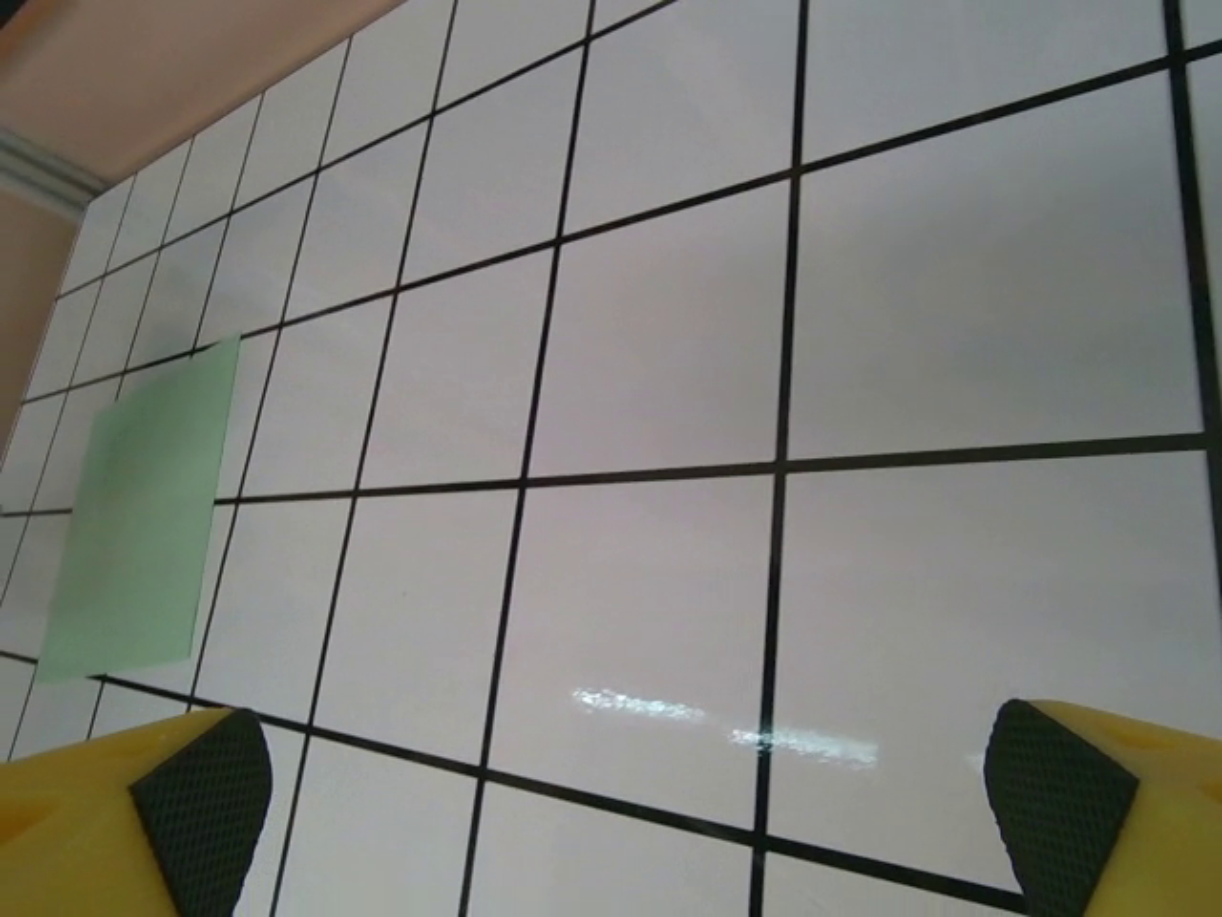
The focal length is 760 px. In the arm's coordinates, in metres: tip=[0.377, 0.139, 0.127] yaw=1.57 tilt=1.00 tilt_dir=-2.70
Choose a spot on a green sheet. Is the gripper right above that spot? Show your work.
Green sheet: pixel (125, 602)
Where the gripper would land: (895, 760)
Error right in the image ~ -0.423 m
Error up in the image ~ 0.098 m
Image right, in the arm's axes = (cos(yaw), sin(yaw)) = (cos(1.57), sin(1.57)) = (0.001, 1.000)
Image up, in the arm's axes = (-sin(yaw), cos(yaw)) = (-1.000, 0.001)
Move = error right * image right + error up * image up = -0.423 * (0.001, 1.000) + 0.098 * (-1.000, 0.001) = (-0.098, -0.423) m
Goal = tip + move = (0.377, 0.139) + (-0.098, -0.423) = (0.279, -0.284) m
Length of the move = sqrt((-0.098)**2 + (-0.423)**2) = 0.434 m
Lined up (within 0.02 m)? 0.434 >= 0.02, so no
